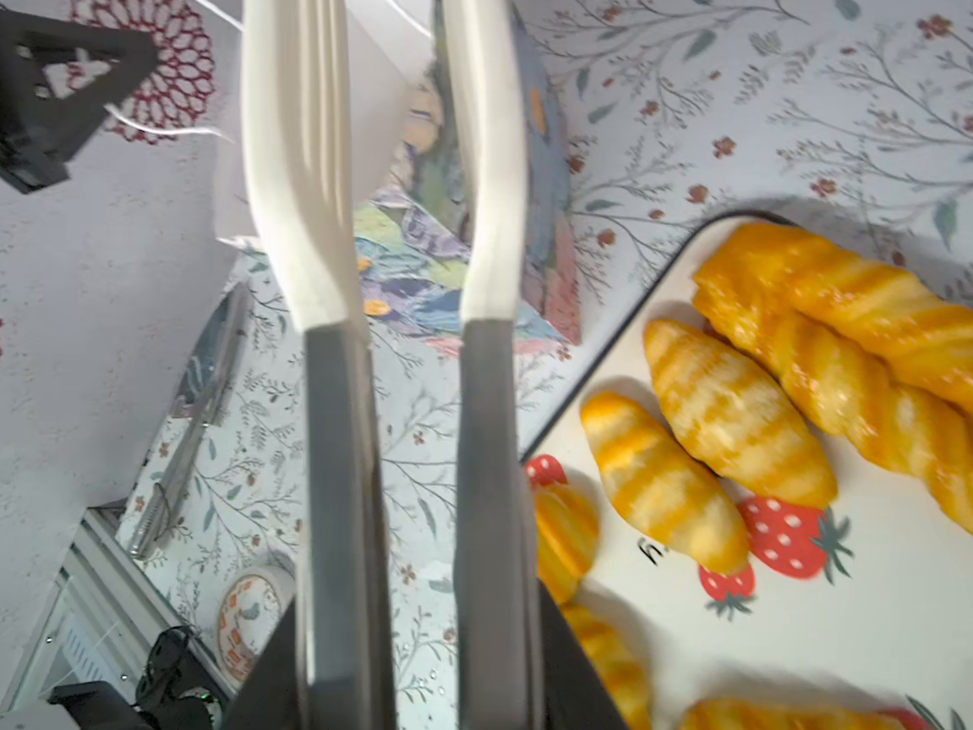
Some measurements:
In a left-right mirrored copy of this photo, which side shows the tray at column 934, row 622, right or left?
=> left
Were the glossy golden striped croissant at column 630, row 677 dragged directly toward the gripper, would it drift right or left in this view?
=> left
